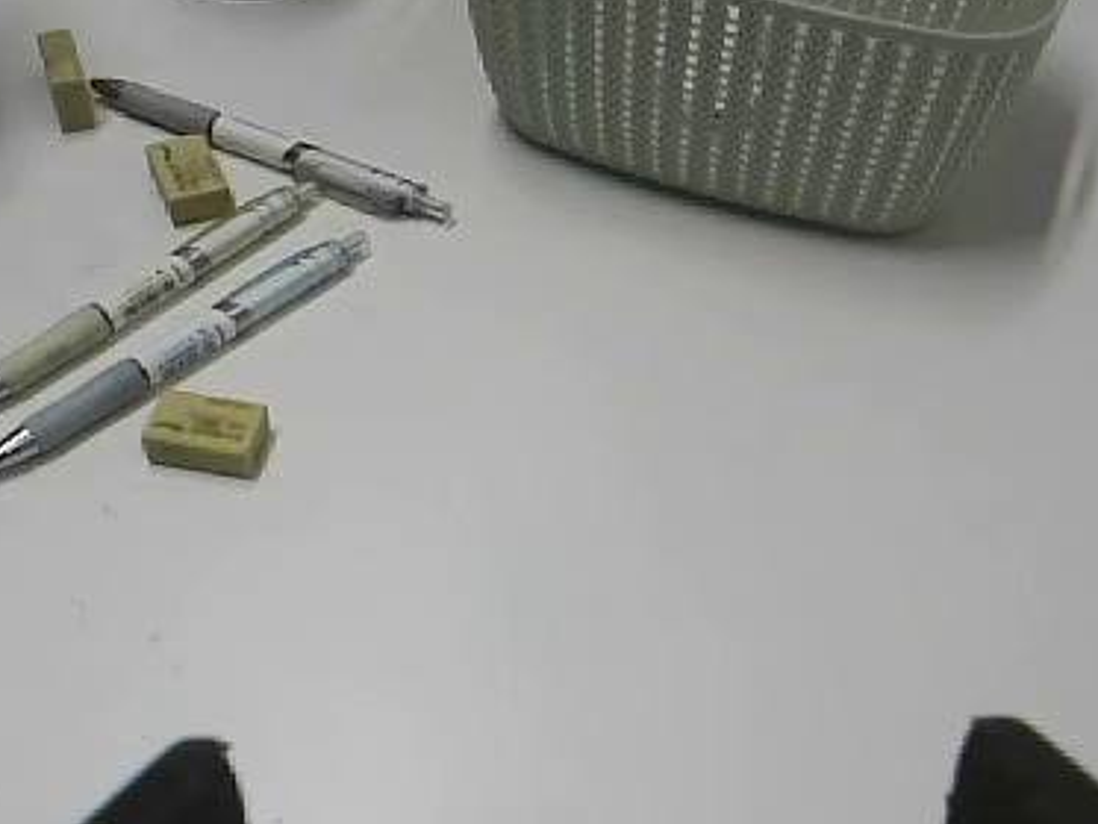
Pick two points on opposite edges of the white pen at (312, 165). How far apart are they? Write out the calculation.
Real span ≈ 14.5 cm
Edges: (91, 83), (452, 218)
Apparent span = √((452 - 91)² + (218 - 83)²) = 385 px
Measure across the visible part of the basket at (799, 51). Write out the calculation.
Real span ≈ 18.6 cm
Edges: (484, 60), (1034, 60)
Apparent span = 1034 - 484 = 550 px
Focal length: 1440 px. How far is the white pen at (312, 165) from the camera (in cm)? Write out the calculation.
Distance from the camera = focal length · real span / apparent span = 1440 · 14.5 / 385 = 54.2 cm
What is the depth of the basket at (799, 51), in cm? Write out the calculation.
Distance from the camera = focal length · real span / apparent span = 1440 · 18.6 / 550 = 48.7 cm
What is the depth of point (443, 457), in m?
0.439
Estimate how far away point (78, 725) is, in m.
0.376
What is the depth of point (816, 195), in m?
0.500
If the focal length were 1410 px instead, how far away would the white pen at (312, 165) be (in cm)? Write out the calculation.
Distance from the camera = focal length · real span / apparent span = 1410 · 14.5 / 385 = 53.1 cm
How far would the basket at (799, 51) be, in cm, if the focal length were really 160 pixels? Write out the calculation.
Distance from the camera = focal length · real span / apparent span = 160 · 18.6 / 550 = 5.4 cm
